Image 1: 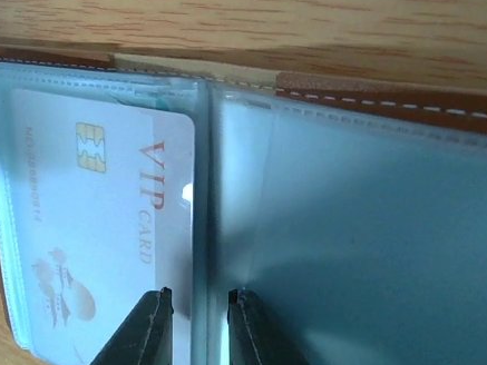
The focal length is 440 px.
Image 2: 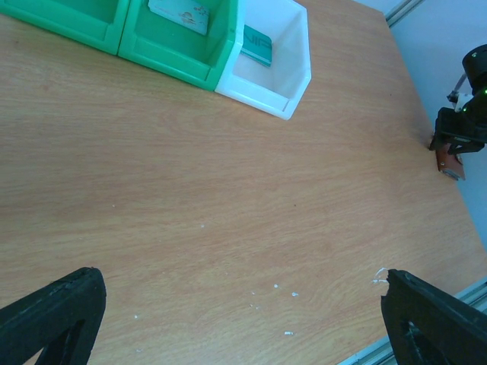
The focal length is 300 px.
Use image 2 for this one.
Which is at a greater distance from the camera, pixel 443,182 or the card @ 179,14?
The farther one is pixel 443,182.
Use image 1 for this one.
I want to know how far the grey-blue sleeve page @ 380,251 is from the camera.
About 76 millimeters from the camera.
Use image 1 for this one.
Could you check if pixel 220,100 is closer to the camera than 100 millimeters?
Yep.
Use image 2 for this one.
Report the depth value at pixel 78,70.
Close to 335 millimeters.
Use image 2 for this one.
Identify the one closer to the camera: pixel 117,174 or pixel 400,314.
That's pixel 400,314.
